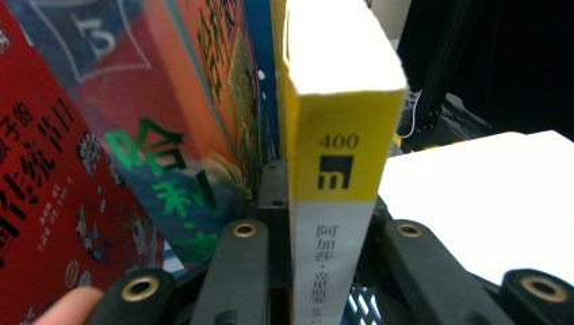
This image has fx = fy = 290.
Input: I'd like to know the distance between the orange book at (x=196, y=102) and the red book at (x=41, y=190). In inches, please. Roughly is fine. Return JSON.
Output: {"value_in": 4}
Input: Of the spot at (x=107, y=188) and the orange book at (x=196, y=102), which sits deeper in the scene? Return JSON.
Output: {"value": "spot at (x=107, y=188)"}
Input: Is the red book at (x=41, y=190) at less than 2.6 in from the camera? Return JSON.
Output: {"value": false}
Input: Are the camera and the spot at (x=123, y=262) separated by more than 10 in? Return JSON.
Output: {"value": false}
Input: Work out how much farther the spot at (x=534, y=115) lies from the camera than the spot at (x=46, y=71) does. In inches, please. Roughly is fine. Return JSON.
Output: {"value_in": 36}
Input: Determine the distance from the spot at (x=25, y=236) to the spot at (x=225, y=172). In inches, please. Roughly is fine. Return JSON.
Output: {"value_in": 4}
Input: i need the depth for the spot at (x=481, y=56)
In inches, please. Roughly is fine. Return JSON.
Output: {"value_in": 46}
